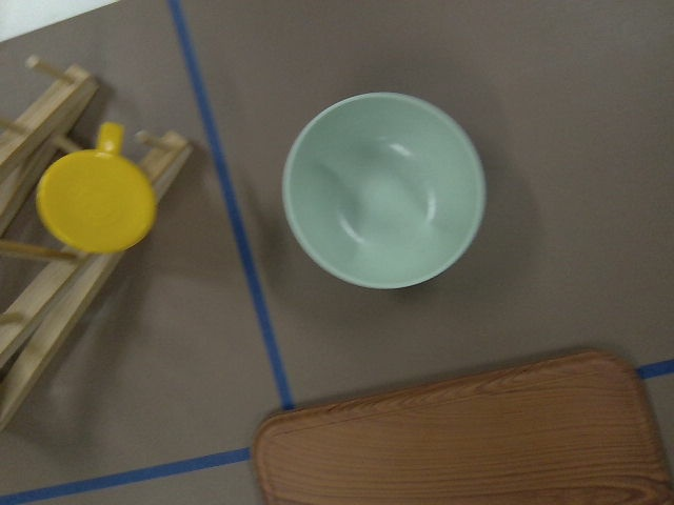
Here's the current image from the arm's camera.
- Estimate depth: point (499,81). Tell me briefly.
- Point (499,81) sits about 38.2 centimetres away.
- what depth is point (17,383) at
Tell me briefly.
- It's 37.9 centimetres away.
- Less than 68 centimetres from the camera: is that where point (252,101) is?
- yes
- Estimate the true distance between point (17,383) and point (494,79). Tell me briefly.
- roughly 44.0 centimetres
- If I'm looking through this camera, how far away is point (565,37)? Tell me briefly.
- It's 37.7 centimetres away.
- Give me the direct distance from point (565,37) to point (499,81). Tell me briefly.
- Around 6.0 centimetres, point to point.
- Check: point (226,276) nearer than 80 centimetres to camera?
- yes
